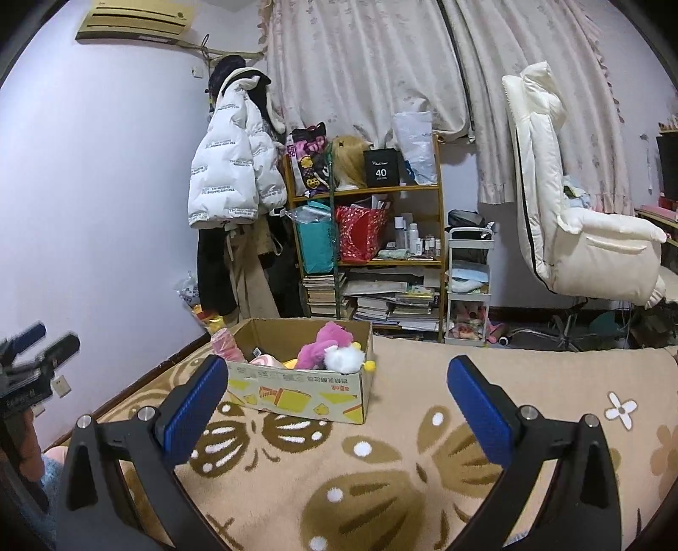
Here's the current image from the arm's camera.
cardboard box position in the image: (304, 391)
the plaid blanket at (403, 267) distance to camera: Not visible.
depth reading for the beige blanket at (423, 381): 44.0 centimeters.
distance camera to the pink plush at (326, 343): 36.3 centimeters.
